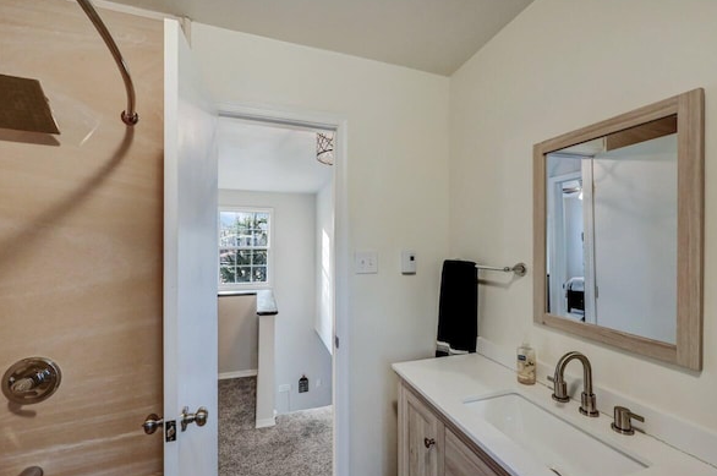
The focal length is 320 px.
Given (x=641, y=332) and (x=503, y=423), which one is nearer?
(x=641, y=332)

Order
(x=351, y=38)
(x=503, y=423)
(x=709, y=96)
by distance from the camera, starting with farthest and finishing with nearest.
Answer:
1. (x=351, y=38)
2. (x=503, y=423)
3. (x=709, y=96)

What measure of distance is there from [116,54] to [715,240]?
1.69 metres

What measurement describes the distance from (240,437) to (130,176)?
2237 millimetres

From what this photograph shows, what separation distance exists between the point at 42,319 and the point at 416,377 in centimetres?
144

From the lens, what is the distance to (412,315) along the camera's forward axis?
175 centimetres

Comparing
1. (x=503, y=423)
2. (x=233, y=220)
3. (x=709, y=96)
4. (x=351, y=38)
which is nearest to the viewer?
(x=709, y=96)

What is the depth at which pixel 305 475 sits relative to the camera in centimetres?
206

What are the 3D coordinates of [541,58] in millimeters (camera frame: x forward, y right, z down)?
(1283, 737, -723)

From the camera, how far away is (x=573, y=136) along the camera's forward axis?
3.72 ft

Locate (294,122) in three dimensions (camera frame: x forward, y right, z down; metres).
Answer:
(1.59, -0.31, -0.56)

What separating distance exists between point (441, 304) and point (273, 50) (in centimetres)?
149

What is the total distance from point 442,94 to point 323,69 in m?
0.69

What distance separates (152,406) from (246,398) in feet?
7.98

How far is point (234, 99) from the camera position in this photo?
149 cm

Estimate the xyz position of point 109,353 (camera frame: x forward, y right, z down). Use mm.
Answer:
(1269, -965, 448)

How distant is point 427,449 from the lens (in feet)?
3.93

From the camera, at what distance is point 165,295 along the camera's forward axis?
2.80ft

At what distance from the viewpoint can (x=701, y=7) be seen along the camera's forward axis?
810mm

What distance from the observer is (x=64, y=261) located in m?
1.23

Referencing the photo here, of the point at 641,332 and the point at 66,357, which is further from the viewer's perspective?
the point at 66,357

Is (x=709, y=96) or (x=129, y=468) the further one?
(x=129, y=468)

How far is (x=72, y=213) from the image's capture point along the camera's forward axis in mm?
1251
